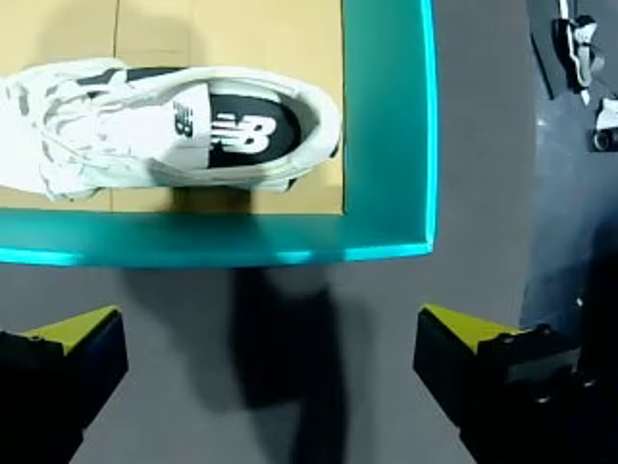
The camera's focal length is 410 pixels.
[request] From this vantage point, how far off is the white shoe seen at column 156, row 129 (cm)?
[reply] 23.1 cm
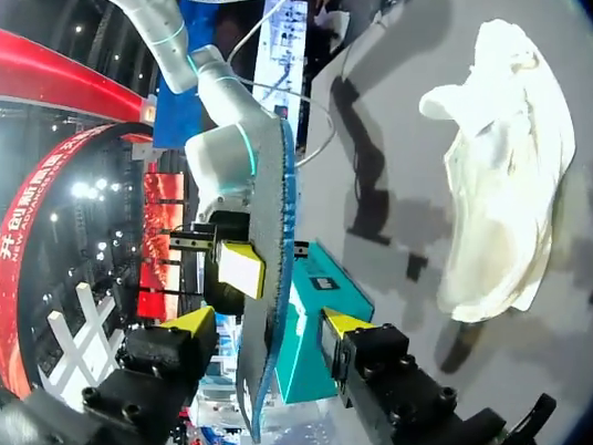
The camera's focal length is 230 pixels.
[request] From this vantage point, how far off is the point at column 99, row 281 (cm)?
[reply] 464.8 cm
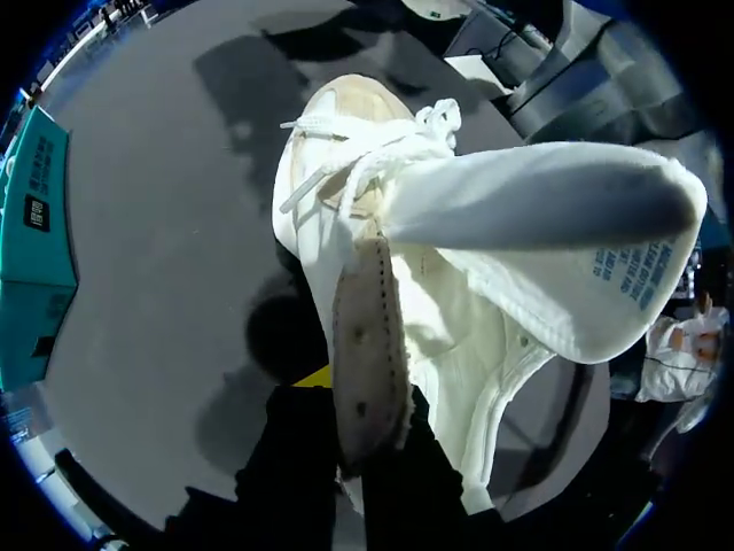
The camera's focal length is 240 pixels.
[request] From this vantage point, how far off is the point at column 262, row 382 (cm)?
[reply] 18.2 cm
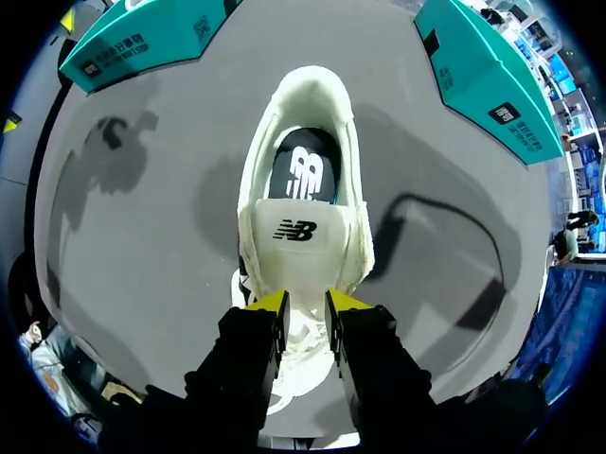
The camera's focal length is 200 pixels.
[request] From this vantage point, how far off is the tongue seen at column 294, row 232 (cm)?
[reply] 12.1 cm
